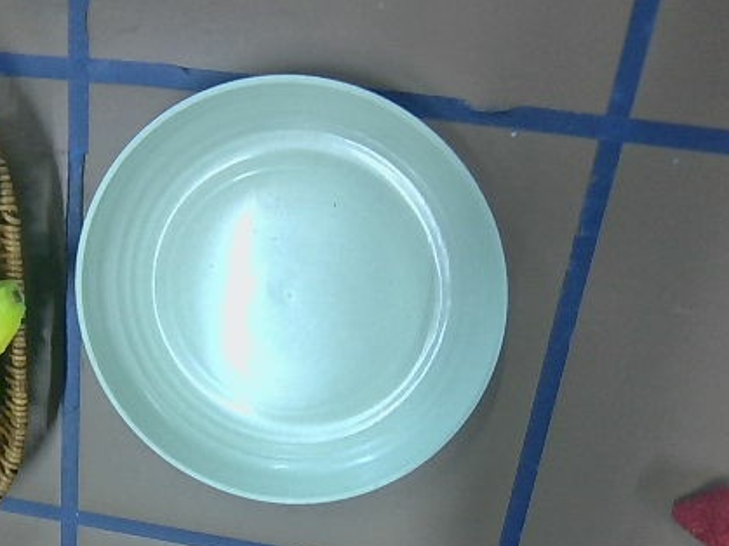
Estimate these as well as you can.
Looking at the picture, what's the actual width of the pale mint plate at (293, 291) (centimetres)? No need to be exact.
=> approximately 19 cm
